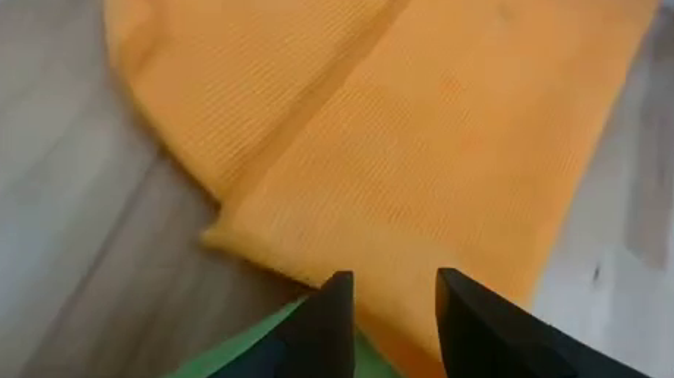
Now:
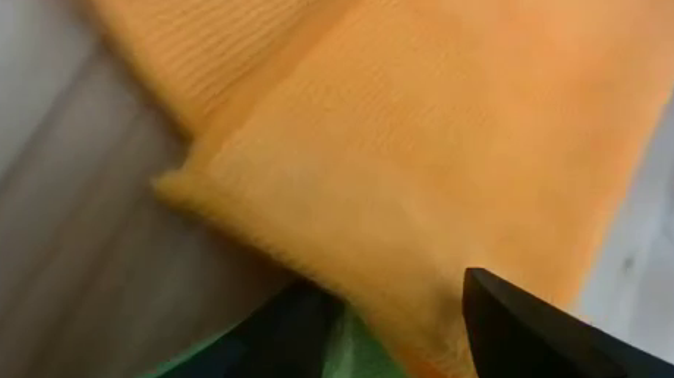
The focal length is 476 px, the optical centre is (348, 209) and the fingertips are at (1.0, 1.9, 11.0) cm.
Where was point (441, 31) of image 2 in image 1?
[397, 111]
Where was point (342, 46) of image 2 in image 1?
[321, 132]
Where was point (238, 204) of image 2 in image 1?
[256, 243]
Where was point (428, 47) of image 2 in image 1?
[388, 123]
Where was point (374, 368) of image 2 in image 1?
[363, 355]
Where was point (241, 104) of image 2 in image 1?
[251, 178]
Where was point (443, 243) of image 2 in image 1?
[412, 255]
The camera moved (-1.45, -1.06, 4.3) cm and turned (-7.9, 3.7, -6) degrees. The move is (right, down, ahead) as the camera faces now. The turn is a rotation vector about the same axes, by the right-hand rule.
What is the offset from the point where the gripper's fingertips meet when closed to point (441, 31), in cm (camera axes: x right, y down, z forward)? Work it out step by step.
Match in image 1: (397, 111)
Lens distortion: small
Without the rotation = (397, 111) rotated by (7.9, -3.7, 6) degrees = (381, 45)
Disparity in x = 381 - 441 = -60 px
Pixels from centre = 381 - 348 = 33 px
Depth = (focal length * move right - pixels from centre * move ahead) / disparity = (476 * (-1.45) - 33 * 4.3) / (-60) = (-690.2 - 141.9) / (-60) = -832.1 / (-60) = 13.9 cm
Right of the camera = (x - centre x) * depth / focal length = (441 - 348) * 13.9 / 476 = 2.7 cm
Down from the camera = (y - centre y) * depth / focal length = (31 - 209) * 13.9 / 476 = -5.2 cm
From the fingertips = (right, down, depth) - fingertips = (2.7, -5.2, 13.9) - (1.0, 1.9, 11.0) = (1.7, -7.1, 2.9) cm
Is that point where the fingertips would close? no
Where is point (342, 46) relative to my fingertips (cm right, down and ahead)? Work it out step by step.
Match in image 1: (321, 132)
Lens distortion: small
Without the rotation = (321, 132) rotated by (7.9, -3.7, 6) degrees = (301, 58)
Disparity in x = 301 - 342 = -41 px
Pixels from centre = 301 - 348 = -47 px
Depth = (focal length * move right - pixels from centre * move ahead) / disparity = (476 * (-1.45) - (-47) * 4.3) / (-41) = (-690.2 - (-202.1)) / (-41) = -488.1 / (-41) = 11.9 cm
Right of the camera = (x - centre x) * depth / focal length = (342 - 348) * 11.9 / 476 = -0.2 cm
Down from the camera = (y - centre y) * depth / focal length = (46 - 209) * 11.9 / 476 = -4.1 cm
From the fingertips = (right, down, depth) - fingertips = (-0.2, -4.1, 11.9) - (1.0, 1.9, 11.0) = (-1.2, -6.0, 0.9) cm
Is that point where the fingertips would close? no
